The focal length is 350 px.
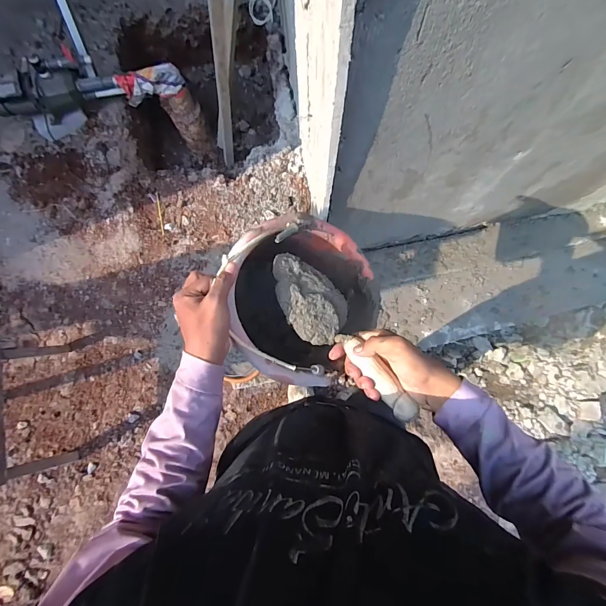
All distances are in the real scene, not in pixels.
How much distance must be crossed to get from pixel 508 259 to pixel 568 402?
63.8cm

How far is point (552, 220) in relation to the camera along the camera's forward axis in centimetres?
144.8

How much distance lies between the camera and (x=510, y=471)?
0.385 metres

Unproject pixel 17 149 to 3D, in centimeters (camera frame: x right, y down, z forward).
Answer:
(-133.8, -72.1, 163.6)

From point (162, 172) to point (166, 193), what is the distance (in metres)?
0.124

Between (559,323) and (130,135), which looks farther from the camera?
(130,135)

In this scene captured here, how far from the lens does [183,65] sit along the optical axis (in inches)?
78.35

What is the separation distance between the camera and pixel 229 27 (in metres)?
1.388

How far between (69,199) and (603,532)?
6.416ft

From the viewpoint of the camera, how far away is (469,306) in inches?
58.44

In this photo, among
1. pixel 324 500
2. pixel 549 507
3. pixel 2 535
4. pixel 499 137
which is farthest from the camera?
pixel 2 535

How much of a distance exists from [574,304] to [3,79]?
2458mm

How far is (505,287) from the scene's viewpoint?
4.812 ft

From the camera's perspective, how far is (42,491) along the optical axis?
1.371 metres

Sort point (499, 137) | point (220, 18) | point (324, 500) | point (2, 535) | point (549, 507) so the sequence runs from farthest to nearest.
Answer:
1. point (2, 535)
2. point (220, 18)
3. point (499, 137)
4. point (549, 507)
5. point (324, 500)

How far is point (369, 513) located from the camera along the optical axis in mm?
282

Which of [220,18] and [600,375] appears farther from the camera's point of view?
[600,375]

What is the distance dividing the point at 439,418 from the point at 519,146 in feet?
2.566

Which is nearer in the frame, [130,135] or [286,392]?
[286,392]

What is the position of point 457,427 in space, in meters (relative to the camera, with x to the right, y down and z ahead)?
(0.183, 0.148, 0.413)

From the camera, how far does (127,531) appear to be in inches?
13.80

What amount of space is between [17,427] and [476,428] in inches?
67.43

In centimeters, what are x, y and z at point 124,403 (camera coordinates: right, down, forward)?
(-73.3, 41.5, 143.5)
